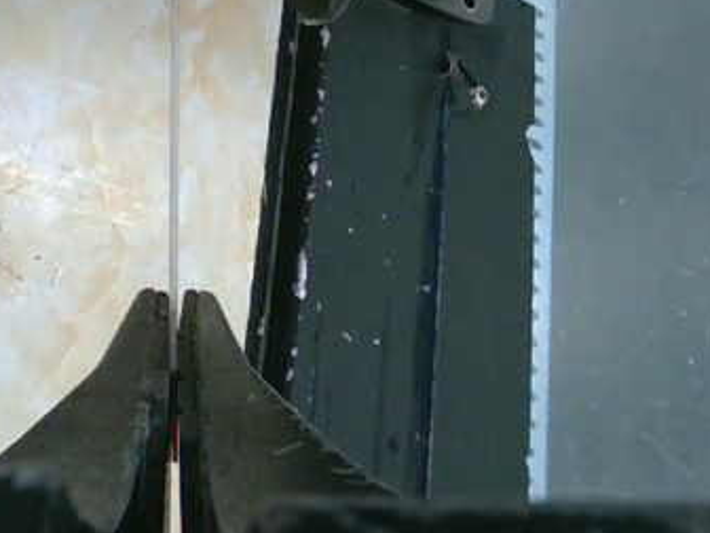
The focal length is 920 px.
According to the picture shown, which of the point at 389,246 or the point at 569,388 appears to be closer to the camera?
the point at 389,246

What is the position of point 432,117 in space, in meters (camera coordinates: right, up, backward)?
(0.030, 0.061, -0.381)

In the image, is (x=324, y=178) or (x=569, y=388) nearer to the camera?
(x=324, y=178)

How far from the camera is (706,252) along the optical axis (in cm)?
49.0

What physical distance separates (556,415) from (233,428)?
323 mm

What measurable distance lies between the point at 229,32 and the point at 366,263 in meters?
0.100

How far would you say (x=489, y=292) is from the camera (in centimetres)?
38.4

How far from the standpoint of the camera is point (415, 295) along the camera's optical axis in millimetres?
363

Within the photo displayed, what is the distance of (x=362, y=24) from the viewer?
1.201 ft

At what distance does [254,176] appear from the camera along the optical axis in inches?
12.79

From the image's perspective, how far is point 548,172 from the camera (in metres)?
0.421

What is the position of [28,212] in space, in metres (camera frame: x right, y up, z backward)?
(-0.100, 0.016, -0.267)

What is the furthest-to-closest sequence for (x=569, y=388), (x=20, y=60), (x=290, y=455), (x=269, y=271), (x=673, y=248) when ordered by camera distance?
(x=673, y=248) > (x=569, y=388) > (x=269, y=271) > (x=20, y=60) > (x=290, y=455)

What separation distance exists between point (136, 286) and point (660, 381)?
262 millimetres

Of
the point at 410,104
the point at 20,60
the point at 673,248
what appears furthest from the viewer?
the point at 673,248

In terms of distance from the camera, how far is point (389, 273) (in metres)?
0.356

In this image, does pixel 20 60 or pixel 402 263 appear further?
pixel 402 263

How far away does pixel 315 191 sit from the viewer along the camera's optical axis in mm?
339

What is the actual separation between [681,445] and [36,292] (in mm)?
309

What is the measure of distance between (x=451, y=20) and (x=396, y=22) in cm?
2.8

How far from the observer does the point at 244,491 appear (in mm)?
75

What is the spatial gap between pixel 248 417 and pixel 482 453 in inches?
11.22

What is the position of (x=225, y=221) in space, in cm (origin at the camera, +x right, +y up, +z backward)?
(-4.5, 1.6, -31.4)
